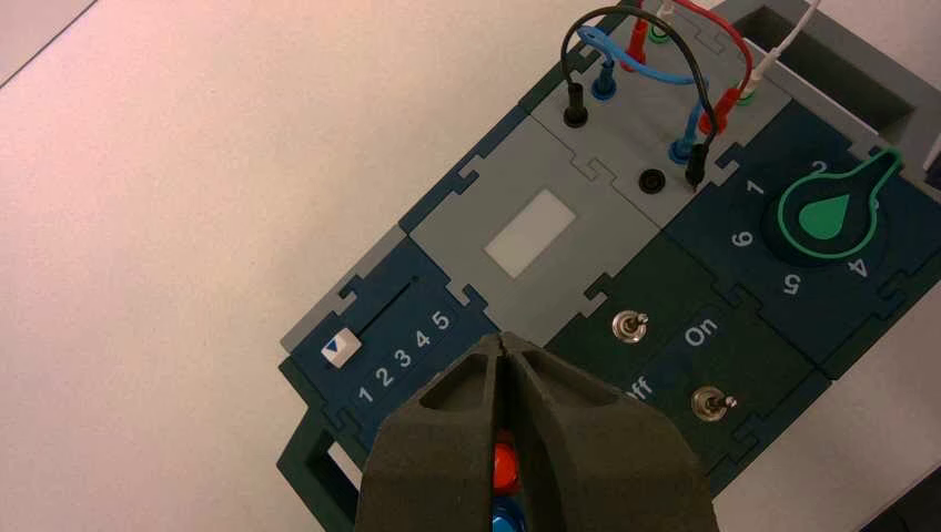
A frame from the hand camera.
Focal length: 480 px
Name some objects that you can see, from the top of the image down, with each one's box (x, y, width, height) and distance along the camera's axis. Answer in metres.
- red cable: [620, 0, 28, 72]; 0.268 m
- black cable: [560, 6, 158, 181]; 0.272 m
- modular control panel board: [279, 16, 662, 515]; 0.246 m
- blue cable: [668, 102, 34, 63]; 0.257 m

